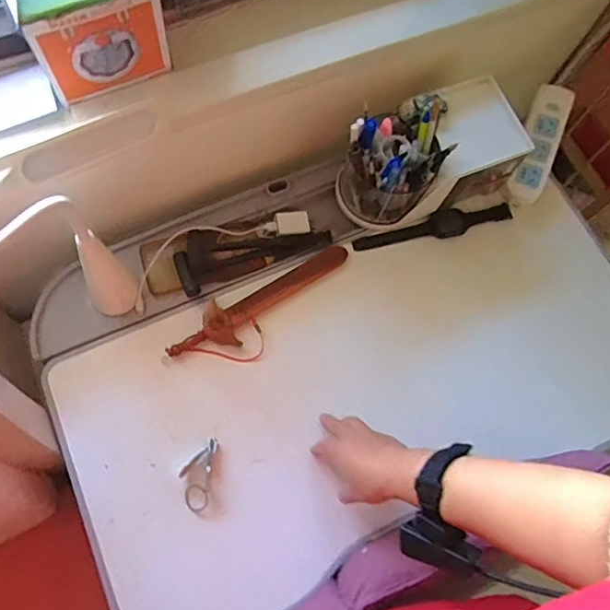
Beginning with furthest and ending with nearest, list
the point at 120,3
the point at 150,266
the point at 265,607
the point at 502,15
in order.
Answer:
the point at 502,15 → the point at 150,266 → the point at 265,607 → the point at 120,3

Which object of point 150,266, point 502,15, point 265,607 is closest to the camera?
point 265,607

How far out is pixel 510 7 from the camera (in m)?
0.79

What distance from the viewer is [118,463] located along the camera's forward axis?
0.65m

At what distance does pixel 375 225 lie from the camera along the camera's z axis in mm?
769

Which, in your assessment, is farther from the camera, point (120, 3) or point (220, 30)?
point (220, 30)

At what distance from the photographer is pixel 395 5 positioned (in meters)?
0.79

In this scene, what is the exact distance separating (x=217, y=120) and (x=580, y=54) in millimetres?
588

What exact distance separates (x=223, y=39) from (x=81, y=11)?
0.21 m

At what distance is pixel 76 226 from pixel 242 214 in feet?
0.94

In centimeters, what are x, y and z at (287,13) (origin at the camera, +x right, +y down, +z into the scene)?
(-2.4, -39.4, 70.2)

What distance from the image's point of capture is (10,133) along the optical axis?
58.1cm

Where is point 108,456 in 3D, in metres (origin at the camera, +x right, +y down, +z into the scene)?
(-0.243, 0.185, 0.654)

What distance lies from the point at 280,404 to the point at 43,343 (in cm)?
31.8

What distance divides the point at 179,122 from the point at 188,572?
56.7 centimetres

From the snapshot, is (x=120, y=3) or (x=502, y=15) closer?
(x=120, y=3)

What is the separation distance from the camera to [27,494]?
2.050ft

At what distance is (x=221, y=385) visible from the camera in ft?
2.28

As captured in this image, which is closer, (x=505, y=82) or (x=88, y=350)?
(x=88, y=350)

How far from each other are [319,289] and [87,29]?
16.54 inches

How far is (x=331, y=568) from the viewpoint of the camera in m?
0.66

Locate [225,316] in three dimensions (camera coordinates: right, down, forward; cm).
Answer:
(-10.7, 1.4, 70.5)

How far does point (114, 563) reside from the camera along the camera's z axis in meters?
0.62
